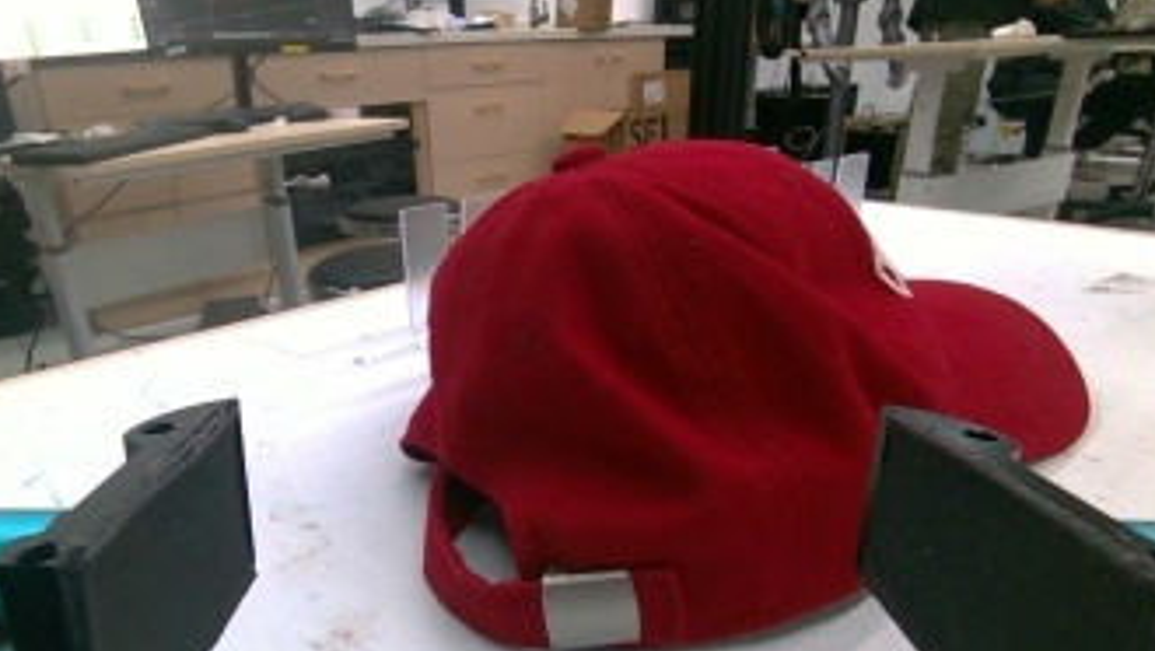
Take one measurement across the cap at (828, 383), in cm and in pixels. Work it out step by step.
Actual size ~ 24.4 cm
Edge pixels: (415, 412), (1075, 366)
Size in pixels = sqrt((1075 - 415)**2 + (412 - 366)**2) = 662 px
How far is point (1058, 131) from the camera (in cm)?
256.0
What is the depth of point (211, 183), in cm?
227.7
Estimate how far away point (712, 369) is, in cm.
18.6
